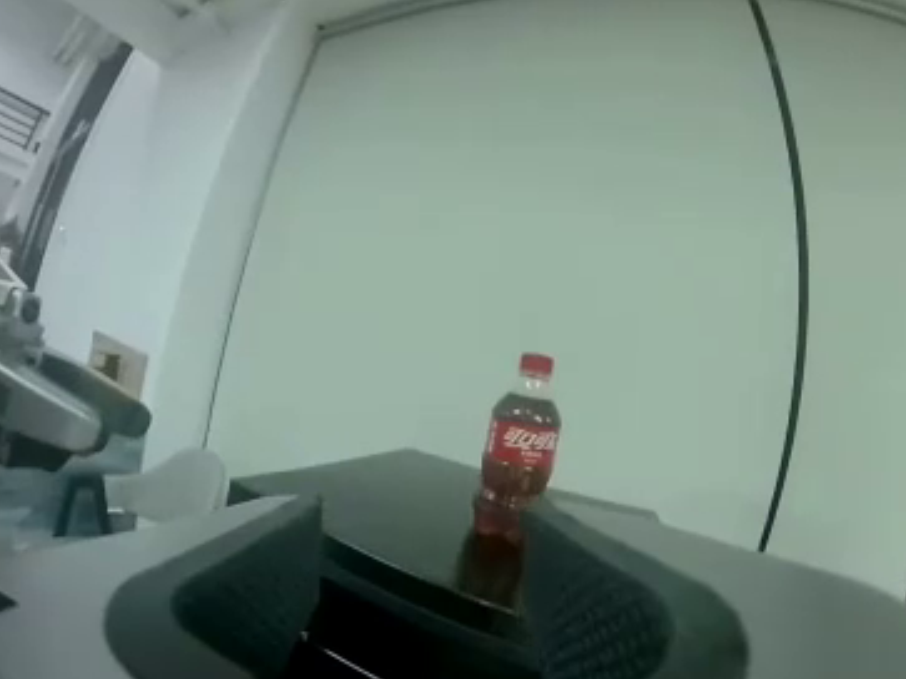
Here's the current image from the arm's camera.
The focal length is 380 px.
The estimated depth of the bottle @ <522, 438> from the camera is 29 cm.
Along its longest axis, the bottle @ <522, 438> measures 13 cm.
